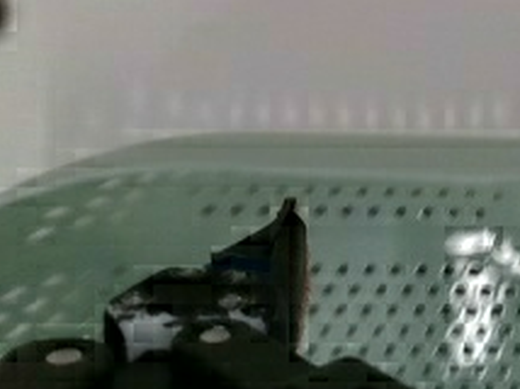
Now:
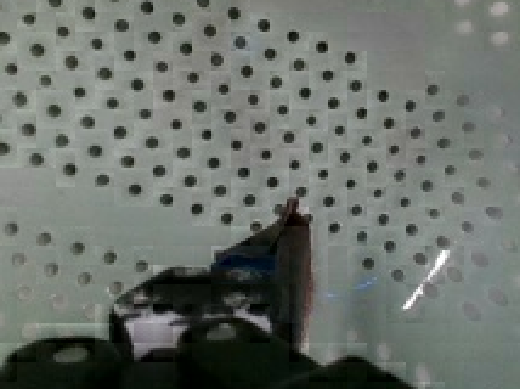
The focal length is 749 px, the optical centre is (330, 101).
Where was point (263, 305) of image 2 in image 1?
on the gripper
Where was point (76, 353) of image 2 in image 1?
on the gripper
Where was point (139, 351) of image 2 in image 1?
on the gripper
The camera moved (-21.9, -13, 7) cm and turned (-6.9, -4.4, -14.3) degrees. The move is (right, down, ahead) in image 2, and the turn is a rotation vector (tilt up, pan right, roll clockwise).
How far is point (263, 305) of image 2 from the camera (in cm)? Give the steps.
In image 1: it moves with the camera, so can't triangulate
Estimated depth ≈ 11.4 cm
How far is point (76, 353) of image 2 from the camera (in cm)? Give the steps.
In image 1: it moves with the camera, so can't triangulate
Estimated depth ≈ 9.7 cm
